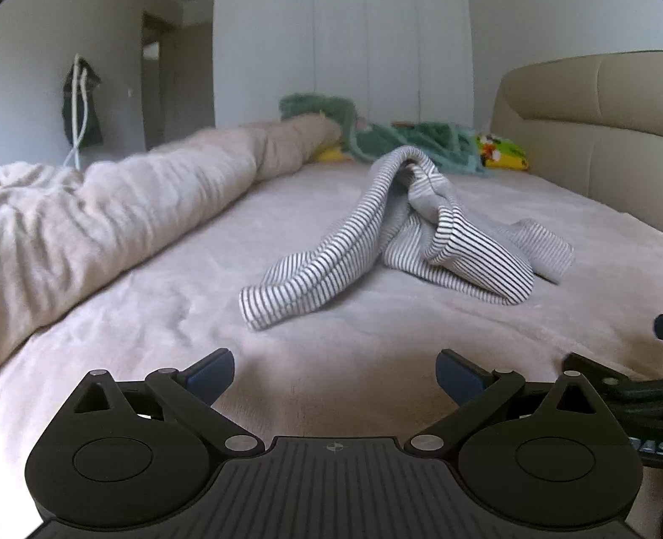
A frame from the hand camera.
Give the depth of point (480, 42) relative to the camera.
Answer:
1532 mm
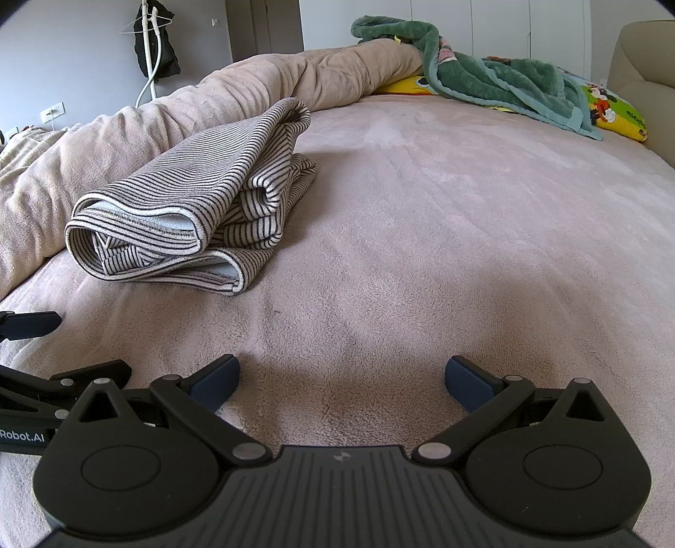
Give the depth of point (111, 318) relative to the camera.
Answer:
168 mm
